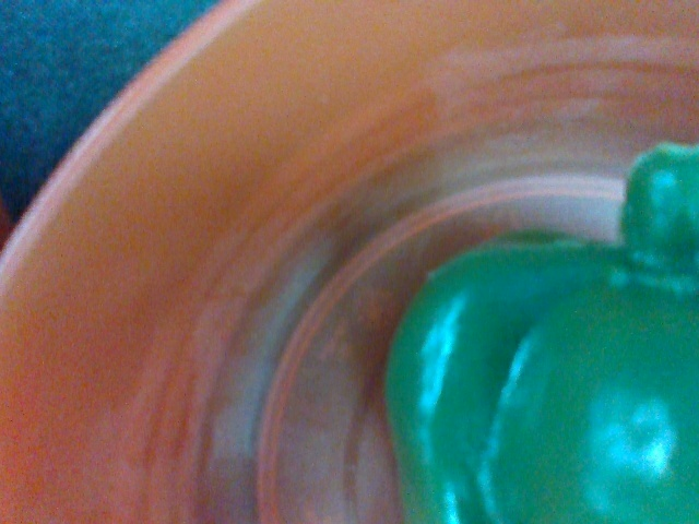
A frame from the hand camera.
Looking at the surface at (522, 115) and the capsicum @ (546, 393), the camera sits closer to the capsicum @ (546, 393).
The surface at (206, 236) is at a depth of 6.6 centimetres.
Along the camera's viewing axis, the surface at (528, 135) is 8.6 centimetres out.
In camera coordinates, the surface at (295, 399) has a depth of 9.2 centimetres.
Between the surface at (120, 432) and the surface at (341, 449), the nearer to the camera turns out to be the surface at (120, 432).
